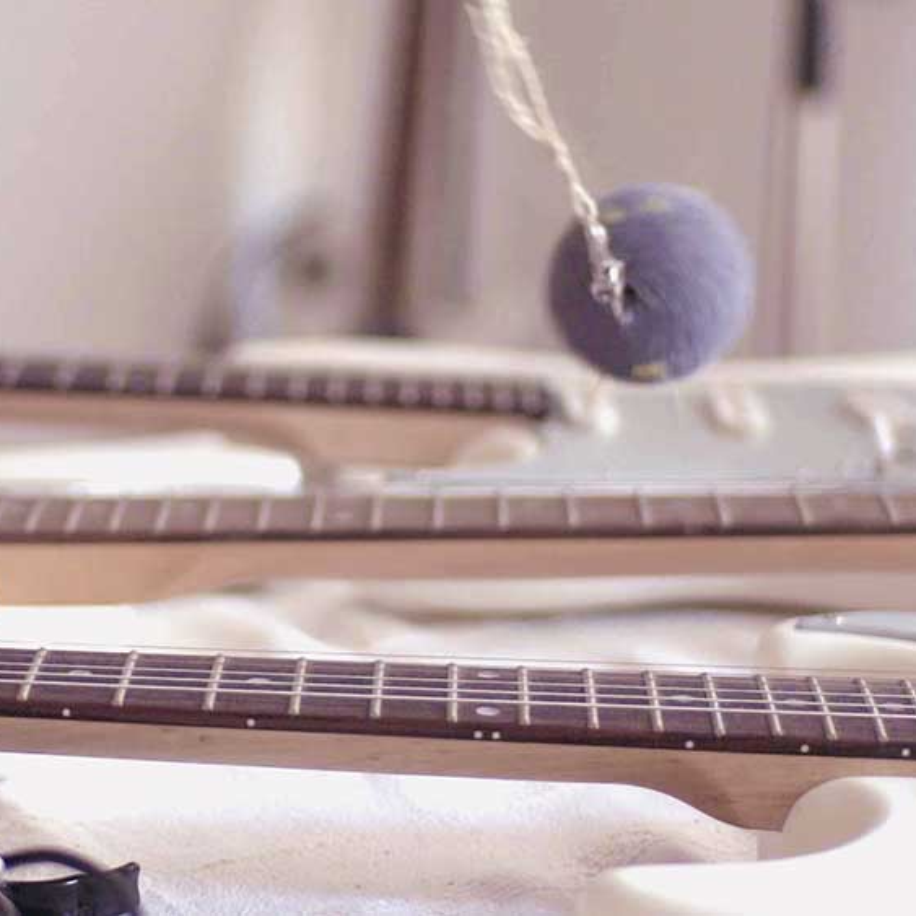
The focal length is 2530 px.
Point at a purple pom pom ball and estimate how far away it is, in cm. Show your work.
Location: (658, 285)
Endpoints: (580, 355), (729, 218)
Span in the image = sqrt((729 - 580)**2 + (355 - 218)**2) = 202 px
Physical span ~ 6.7 cm
Depth = focal length * physical span / span in the image = 2530 * 6.7 / 202 = 83.9 cm
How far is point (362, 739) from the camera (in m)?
0.779
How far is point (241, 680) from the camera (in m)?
0.793
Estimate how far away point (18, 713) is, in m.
0.783
